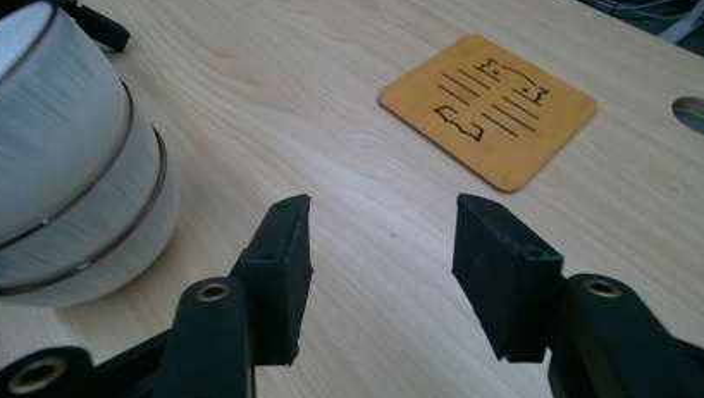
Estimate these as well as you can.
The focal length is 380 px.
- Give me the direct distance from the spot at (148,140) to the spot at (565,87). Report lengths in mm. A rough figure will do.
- 331 millimetres.
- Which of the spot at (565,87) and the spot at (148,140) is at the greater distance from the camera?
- The spot at (565,87).
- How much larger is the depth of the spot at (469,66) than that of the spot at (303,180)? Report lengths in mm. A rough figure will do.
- 67 millimetres.
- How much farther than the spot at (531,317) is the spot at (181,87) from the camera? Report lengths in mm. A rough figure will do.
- 255 millimetres.
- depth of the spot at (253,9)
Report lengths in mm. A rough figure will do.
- 395 millimetres.
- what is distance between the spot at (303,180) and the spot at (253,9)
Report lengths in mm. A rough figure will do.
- 233 millimetres.
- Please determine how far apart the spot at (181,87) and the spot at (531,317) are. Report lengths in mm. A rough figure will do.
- 339 millimetres.
